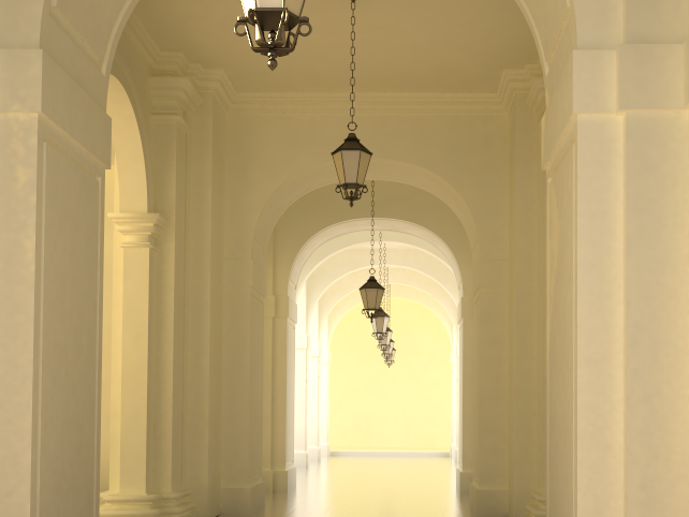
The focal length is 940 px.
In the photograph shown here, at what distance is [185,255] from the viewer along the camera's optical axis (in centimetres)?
1387

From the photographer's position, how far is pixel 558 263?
22.9 feet

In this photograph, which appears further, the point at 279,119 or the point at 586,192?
the point at 279,119

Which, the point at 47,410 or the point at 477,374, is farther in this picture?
the point at 477,374

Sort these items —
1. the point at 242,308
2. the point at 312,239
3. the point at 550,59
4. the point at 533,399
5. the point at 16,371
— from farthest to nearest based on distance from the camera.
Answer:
the point at 312,239 → the point at 242,308 → the point at 533,399 → the point at 550,59 → the point at 16,371

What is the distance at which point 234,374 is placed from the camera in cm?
1474

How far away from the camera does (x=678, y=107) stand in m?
6.17

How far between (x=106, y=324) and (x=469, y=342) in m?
7.46

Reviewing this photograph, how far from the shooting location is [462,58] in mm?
13642

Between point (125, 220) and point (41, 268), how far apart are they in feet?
21.1

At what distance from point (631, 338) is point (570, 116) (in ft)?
5.11

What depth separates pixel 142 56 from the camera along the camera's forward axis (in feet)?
43.4

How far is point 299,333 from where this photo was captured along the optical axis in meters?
28.4

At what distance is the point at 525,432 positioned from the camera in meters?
13.3

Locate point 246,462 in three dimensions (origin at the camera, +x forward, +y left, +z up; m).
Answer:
(14.50, 1.54, -3.19)

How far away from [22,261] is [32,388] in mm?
854

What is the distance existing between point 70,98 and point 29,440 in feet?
8.22

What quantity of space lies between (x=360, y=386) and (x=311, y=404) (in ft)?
30.9

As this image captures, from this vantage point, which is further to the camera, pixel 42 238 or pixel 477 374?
pixel 477 374

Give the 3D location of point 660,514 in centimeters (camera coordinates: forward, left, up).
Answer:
(578, -203, -163)

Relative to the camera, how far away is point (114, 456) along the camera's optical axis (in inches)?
508

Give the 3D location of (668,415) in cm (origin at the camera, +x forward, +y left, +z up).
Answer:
(588, -208, -100)

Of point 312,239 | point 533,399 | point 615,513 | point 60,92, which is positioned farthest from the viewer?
point 312,239
